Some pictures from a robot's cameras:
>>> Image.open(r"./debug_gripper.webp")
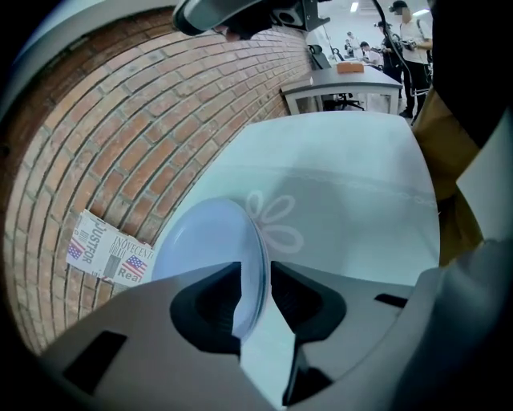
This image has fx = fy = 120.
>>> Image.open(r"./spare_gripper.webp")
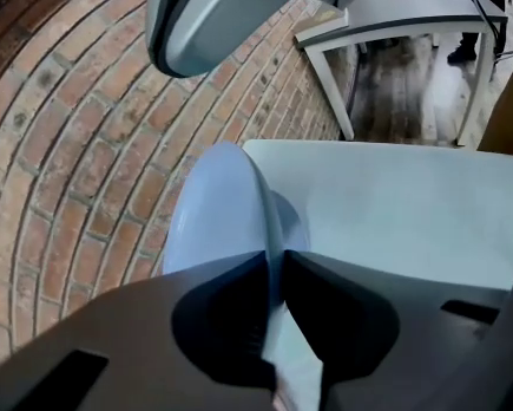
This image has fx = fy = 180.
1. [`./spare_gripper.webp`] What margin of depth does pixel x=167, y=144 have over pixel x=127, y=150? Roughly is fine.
58mm.
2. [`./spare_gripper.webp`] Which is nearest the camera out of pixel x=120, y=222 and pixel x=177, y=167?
Pixel x=120, y=222 is closer to the camera.
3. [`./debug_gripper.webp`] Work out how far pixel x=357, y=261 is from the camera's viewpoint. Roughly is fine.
That's 118mm.
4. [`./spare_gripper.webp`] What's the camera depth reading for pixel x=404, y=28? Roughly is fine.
Roughly 298mm from the viewpoint.
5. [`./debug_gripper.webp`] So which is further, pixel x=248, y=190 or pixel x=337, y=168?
Pixel x=248, y=190, it's more distant.
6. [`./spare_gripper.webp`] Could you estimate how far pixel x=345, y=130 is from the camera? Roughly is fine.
It's about 1054mm away.
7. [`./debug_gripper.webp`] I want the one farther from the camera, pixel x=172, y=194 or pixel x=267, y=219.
Pixel x=172, y=194 lies farther out.
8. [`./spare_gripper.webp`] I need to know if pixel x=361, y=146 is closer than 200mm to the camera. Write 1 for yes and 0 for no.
0
